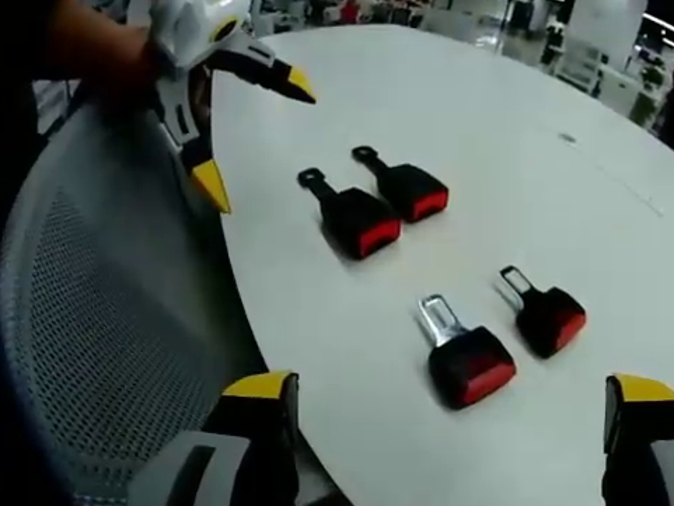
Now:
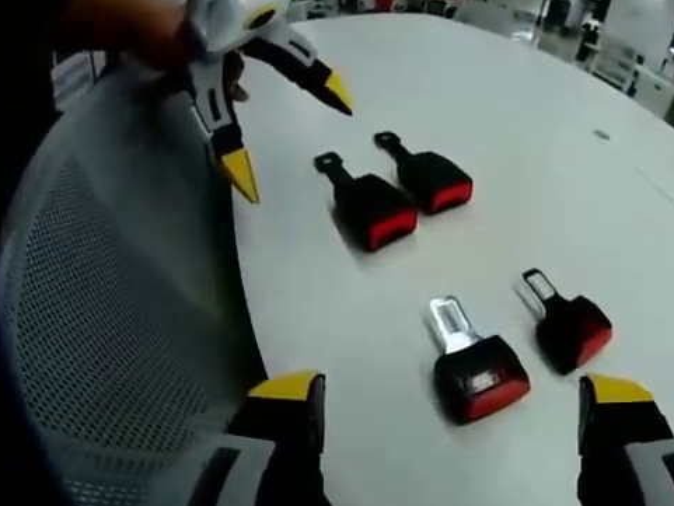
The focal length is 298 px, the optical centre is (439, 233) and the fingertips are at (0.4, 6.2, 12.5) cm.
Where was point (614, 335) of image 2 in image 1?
[588, 321]
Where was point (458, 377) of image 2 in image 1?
[453, 367]
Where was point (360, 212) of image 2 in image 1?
[346, 223]
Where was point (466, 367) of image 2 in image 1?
[458, 357]
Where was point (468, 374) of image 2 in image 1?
[461, 364]
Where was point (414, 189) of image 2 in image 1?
[393, 200]
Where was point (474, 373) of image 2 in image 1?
[466, 362]
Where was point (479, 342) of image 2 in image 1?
[467, 335]
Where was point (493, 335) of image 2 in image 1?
[479, 327]
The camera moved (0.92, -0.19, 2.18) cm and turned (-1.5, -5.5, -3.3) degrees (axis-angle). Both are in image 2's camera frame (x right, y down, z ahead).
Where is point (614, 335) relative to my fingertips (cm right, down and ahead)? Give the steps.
Same point in image 1: (588, 321)
Lens distortion: too large to triangulate
Depth ≈ 22.0 cm
Right of the camera ≈ 15.5 cm
Down from the camera ≈ 9.1 cm
From the fingertips = (right, down, depth) − fingertips = (15.5, 9.1, 22.0) − (0.4, 6.2, 12.5) = (15.1, 2.9, 9.5) cm
Is that point where the fingertips would close? no
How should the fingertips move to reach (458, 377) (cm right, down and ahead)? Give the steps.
Same point in image 1: (453, 367)
Lens distortion: too large to triangulate
Depth ≈ 16.8 cm
Right of the camera ≈ 1.2 cm
Down from the camera ≈ 8.9 cm
From the fingertips = (right, down, depth) − fingertips = (1.2, 8.9, 16.8) − (0.4, 6.2, 12.5) = (0.8, 2.7, 4.3) cm
Is that point where the fingertips would close? no
